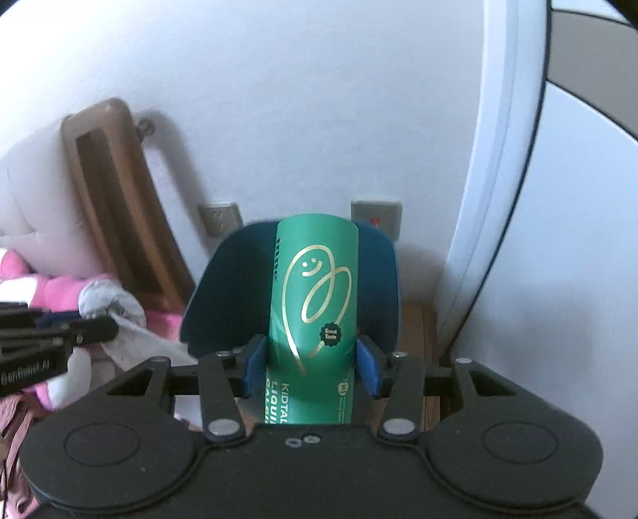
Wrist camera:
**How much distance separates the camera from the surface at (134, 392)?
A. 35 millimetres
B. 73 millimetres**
B

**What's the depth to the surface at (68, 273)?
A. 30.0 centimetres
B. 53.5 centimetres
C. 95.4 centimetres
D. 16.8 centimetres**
B

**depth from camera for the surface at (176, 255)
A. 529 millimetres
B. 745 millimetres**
A

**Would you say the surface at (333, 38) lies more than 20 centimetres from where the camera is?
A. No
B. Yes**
B

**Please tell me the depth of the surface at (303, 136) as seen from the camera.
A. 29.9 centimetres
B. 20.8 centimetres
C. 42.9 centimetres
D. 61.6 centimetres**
C

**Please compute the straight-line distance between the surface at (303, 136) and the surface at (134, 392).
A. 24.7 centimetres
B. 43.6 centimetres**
B

